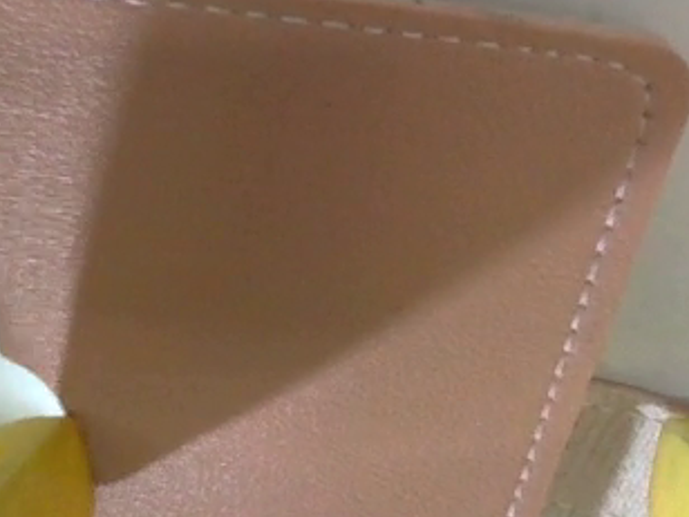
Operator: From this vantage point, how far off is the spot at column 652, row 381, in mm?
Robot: 96 millimeters from the camera.
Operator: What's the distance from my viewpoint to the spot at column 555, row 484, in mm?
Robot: Somewhere near 105 millimeters.
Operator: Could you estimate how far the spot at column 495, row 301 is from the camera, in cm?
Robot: The spot at column 495, row 301 sits about 8.1 centimeters away.
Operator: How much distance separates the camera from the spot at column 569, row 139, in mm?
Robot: The camera is 71 millimeters from the spot at column 569, row 139.
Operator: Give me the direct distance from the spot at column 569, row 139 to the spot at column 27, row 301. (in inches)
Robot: The distance is about 2.0 inches.
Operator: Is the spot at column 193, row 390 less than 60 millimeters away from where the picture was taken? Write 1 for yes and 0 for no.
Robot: 0
